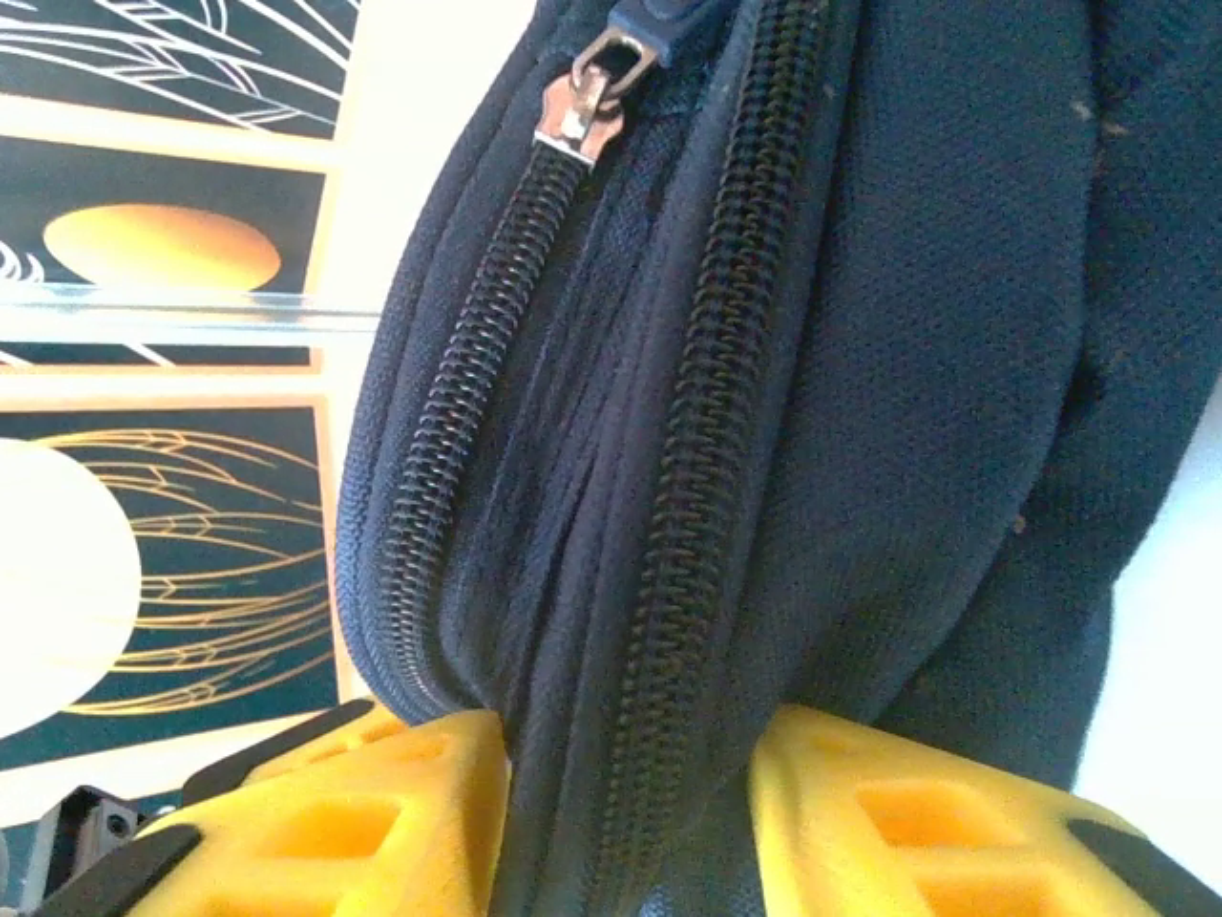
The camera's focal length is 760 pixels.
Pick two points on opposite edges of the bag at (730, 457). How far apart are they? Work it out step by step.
Actual span ≈ 10.7 cm
Edge pixels: (350, 457), (1177, 457)
Span in pixels = 1177 - 350 = 827 px
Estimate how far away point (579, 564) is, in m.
0.078
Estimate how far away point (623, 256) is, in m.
0.086
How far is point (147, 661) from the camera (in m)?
0.667
